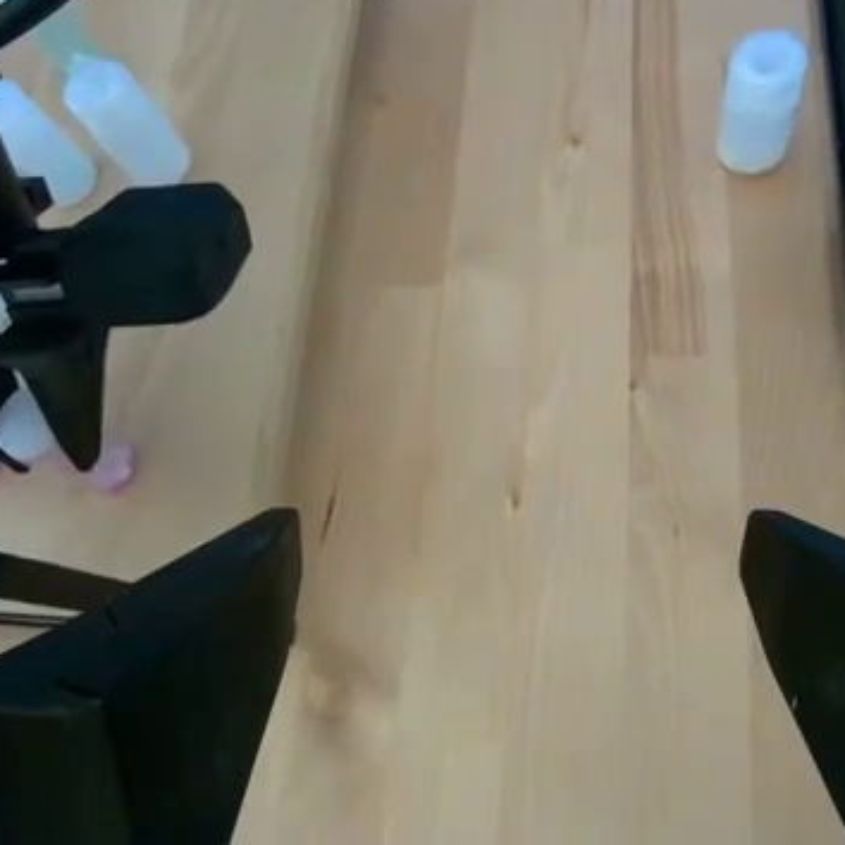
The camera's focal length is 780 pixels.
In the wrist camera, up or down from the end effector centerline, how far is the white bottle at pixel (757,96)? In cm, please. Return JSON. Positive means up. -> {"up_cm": 7}
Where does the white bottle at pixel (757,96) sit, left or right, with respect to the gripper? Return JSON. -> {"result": "right"}
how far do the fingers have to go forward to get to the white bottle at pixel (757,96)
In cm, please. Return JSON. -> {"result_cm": 27}
